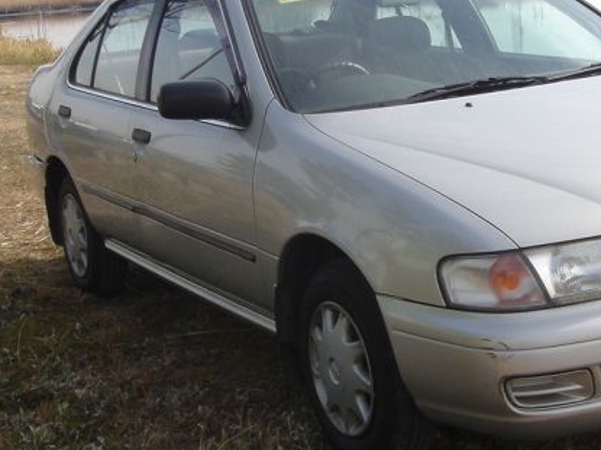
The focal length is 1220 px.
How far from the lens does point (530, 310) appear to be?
319 cm

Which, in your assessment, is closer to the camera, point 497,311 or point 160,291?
point 497,311

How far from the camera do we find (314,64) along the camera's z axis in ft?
14.5

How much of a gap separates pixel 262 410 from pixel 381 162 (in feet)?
4.10

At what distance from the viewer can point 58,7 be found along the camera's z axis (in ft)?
199

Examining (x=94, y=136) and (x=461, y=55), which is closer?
(x=461, y=55)

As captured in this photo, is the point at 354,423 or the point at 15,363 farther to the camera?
the point at 15,363

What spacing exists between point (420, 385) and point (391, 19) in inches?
68.6

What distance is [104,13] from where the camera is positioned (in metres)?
6.03

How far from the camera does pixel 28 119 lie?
690 cm

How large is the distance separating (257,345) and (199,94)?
141 cm

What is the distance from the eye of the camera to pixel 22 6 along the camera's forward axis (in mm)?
66347

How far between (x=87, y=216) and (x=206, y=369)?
4.46ft

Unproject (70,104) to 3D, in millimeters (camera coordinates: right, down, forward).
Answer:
(-1118, -588, 6044)

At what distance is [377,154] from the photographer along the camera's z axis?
3746mm

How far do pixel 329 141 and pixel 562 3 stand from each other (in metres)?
1.71

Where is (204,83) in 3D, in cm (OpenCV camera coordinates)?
(-33, -50, 429)

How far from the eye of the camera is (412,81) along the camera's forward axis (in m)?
4.37

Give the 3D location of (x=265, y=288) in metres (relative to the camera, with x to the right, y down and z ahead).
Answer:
(-0.12, 0.22, 4.27)

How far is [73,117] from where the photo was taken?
5.97 m

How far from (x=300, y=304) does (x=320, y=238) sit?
0.91ft

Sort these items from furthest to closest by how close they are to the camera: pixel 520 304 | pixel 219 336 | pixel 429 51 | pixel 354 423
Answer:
pixel 219 336
pixel 429 51
pixel 354 423
pixel 520 304

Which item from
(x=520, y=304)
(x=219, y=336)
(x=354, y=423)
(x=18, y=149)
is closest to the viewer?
(x=520, y=304)
